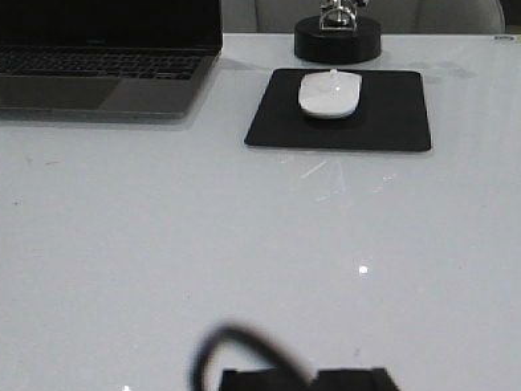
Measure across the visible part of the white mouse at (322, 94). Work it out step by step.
Real size ≈ 5.6 cm
Edges: (298, 94), (358, 94)
Apparent size = 358 − 298 = 60 px
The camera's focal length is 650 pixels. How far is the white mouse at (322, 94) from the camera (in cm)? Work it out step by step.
Depth = focal length × real size ÷ apparent size = 650 × 5.6 ÷ 60 = 60.7 cm
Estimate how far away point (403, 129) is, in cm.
59.3
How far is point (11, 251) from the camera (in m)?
0.435
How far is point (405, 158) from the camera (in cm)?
54.8
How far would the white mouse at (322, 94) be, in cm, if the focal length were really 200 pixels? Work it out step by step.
Depth = focal length × real size ÷ apparent size = 200 × 5.6 ÷ 60 = 18.7 cm
